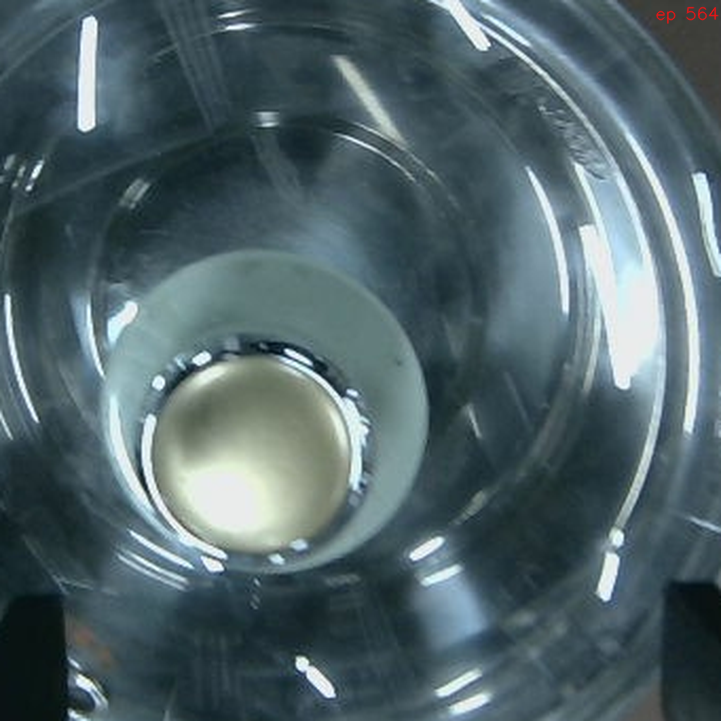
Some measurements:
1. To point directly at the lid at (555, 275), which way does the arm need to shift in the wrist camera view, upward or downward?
up
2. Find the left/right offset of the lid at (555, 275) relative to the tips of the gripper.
2.7 inches to the right
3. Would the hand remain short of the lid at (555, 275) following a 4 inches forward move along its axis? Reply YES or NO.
YES
